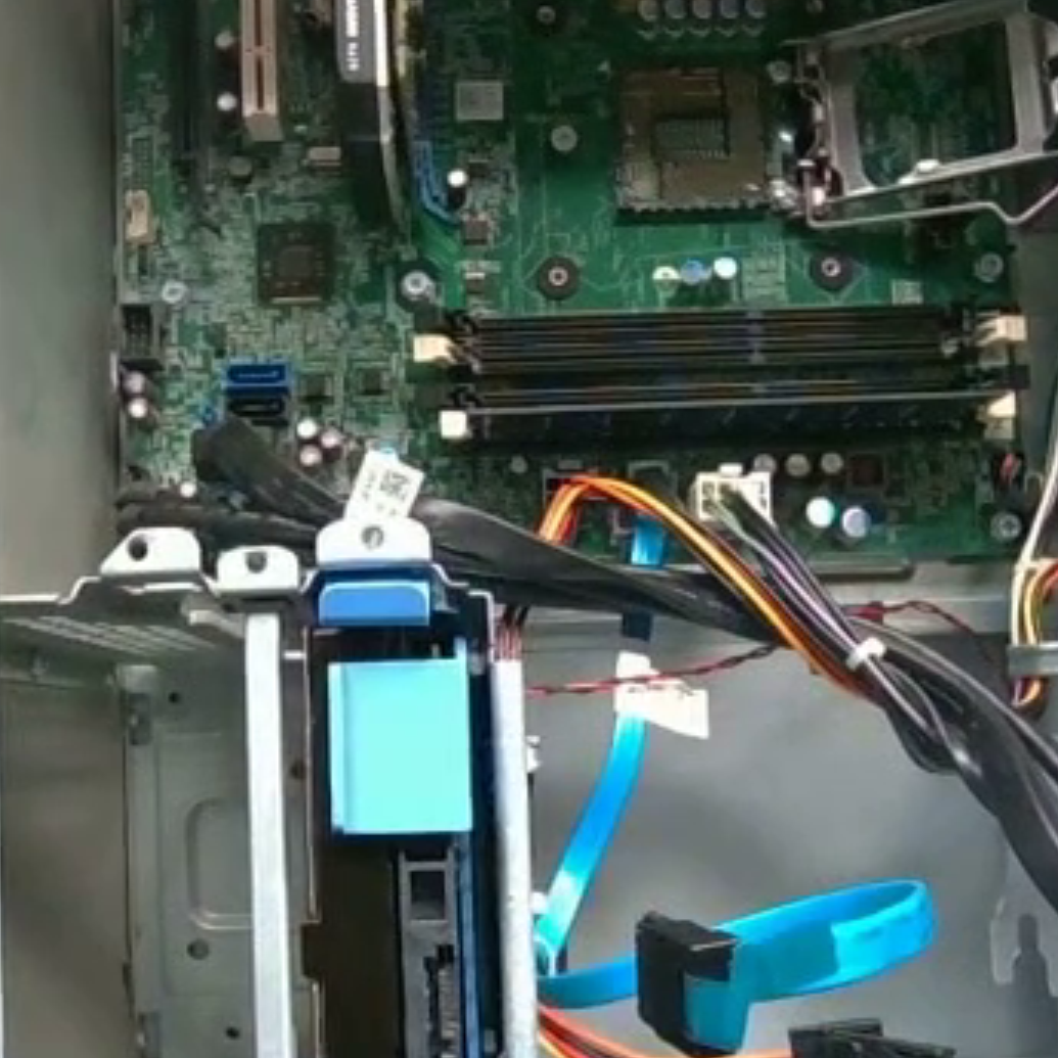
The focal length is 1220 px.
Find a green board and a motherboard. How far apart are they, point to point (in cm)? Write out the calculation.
Green board: pixel (538, 44), depth ≈ 34.1 cm
Motherboard: pixel (489, 191), depth ≈ 33.9 cm
Gap across the image ≈ 4.5 cm
Depth gap = 34.1 - 33.9 = 0.2 cm
Distance = √(gap across the image² + depth gap²) = √(4.5² + 0.2²) = 4.5 cm
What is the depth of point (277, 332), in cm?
33.7
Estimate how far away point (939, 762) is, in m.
0.273
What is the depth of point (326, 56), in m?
0.339
